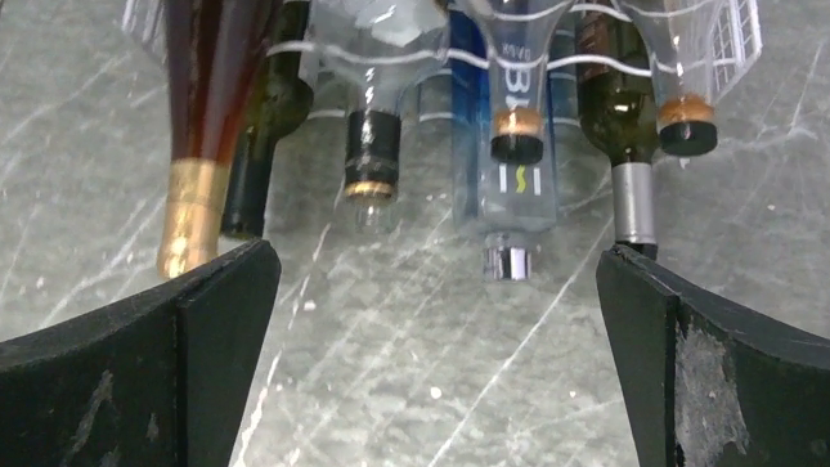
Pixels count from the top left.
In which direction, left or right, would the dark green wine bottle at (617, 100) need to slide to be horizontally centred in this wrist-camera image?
left
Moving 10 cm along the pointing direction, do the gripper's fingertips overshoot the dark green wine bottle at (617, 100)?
no
